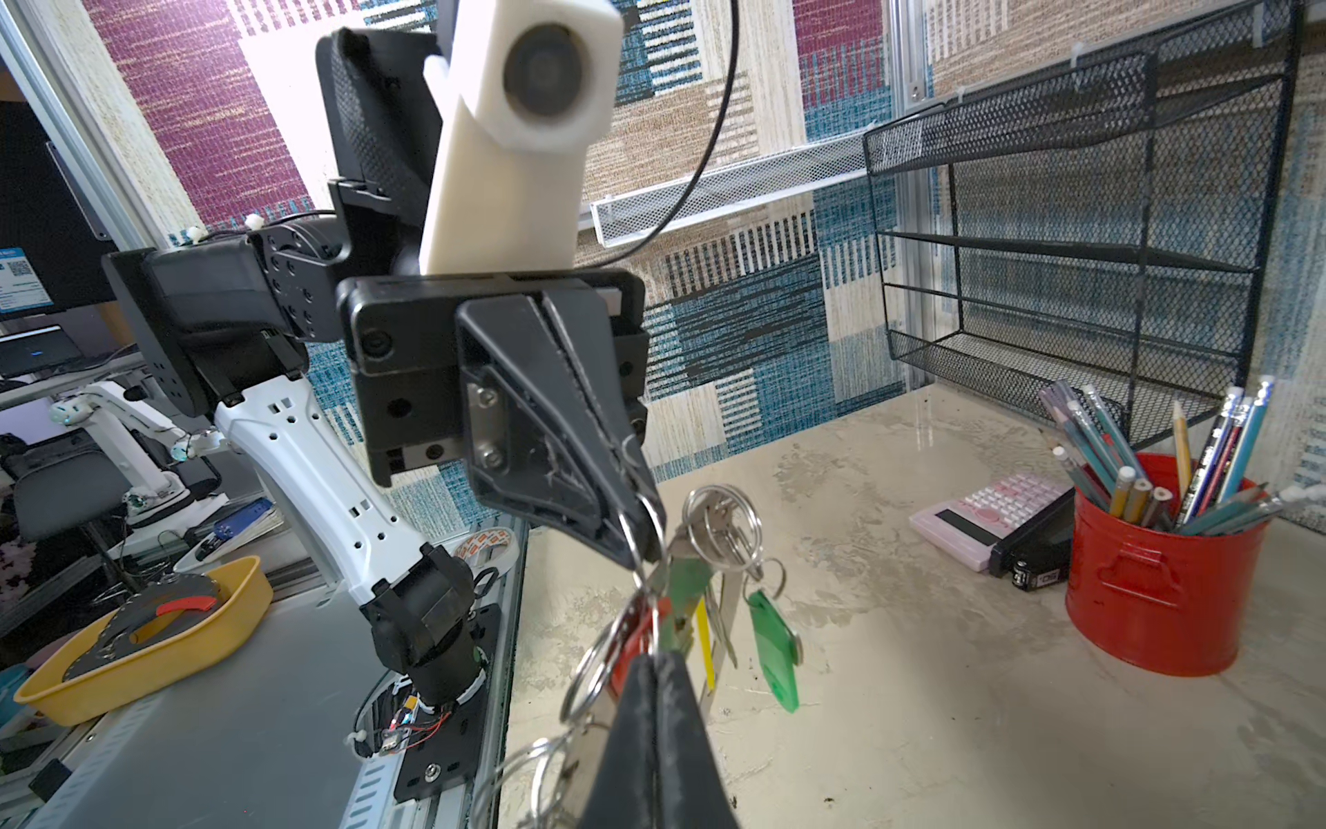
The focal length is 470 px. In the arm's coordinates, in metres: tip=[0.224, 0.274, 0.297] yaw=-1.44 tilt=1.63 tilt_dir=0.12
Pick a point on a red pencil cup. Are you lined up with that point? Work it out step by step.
Red pencil cup: pixel (1157, 588)
Spot straight below the gripper: below the picture
Error right in the picture: about 0.290 m
Error up in the picture: about 0.170 m
Picture right, in the arm's axes = (cos(yaw), sin(yaw)) = (cos(-1.44), sin(-1.44)) = (0.130, -0.991)
Picture up, in the arm's axes = (-sin(yaw), cos(yaw)) = (0.991, 0.130)
Move = error right * picture right + error up * picture up = 0.290 * (0.130, -0.991) + 0.170 * (0.991, 0.130) = (0.206, -0.265) m
New position = tip + move = (0.224, 0.274) + (0.206, -0.265) = (0.430, 0.009) m
Distance to move = sqrt(0.206^2 + (-0.265)^2) = 0.336 m
Lined up (within 0.02 m)? 0.336 >= 0.02, so no
